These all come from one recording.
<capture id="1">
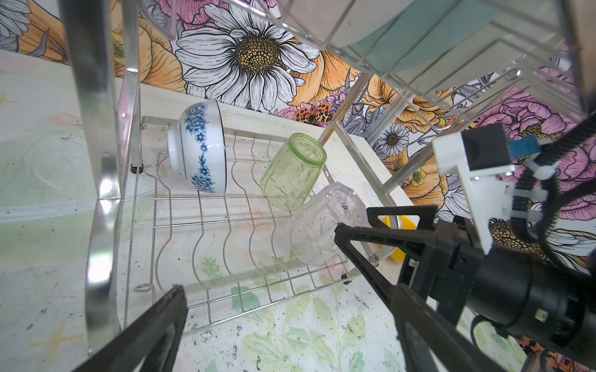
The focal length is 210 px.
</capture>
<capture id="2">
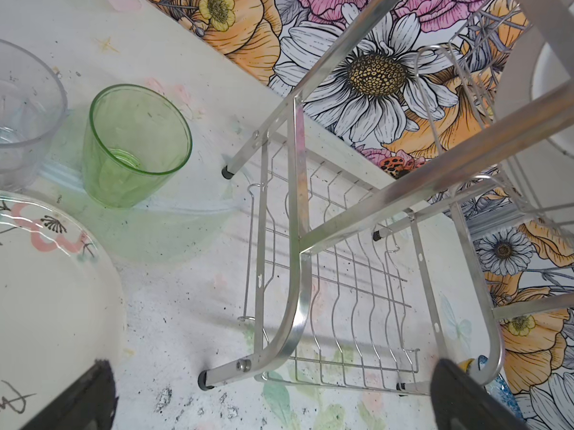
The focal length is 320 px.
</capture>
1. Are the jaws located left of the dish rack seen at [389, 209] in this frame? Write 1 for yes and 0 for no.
1
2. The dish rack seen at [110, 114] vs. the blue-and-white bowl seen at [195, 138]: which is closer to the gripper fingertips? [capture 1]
the dish rack
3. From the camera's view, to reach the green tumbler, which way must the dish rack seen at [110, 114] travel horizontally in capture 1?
right
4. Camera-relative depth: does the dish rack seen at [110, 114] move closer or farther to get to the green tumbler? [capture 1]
farther
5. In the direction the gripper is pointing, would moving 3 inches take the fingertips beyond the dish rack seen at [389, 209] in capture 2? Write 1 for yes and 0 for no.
0
